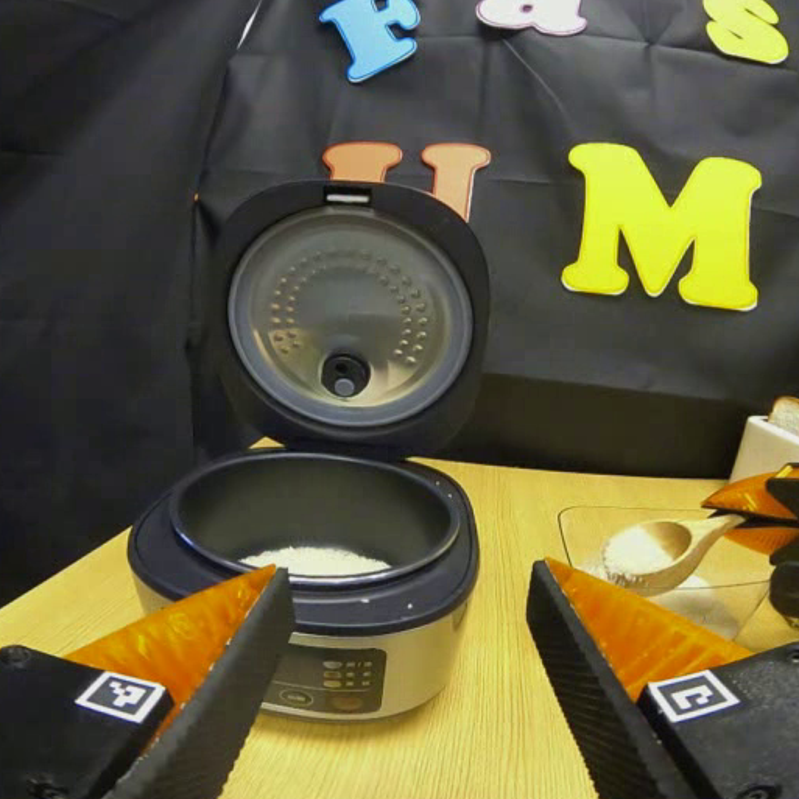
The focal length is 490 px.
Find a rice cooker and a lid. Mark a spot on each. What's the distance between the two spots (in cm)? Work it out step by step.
Rice cooker: at (344, 340), depth ≈ 38.1 cm
Lid: at (352, 265), depth ≈ 35.3 cm
Gap across the image ≈ 6.2 cm
Depth gap = 38.1 - 35.3 = 2.8 cm
Total distance = √(gap across the image² + depth gap²) = √(6.2² + 2.8²) = 6.8 cm
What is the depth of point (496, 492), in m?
0.704
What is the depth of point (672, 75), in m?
0.652
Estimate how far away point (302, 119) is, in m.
0.857
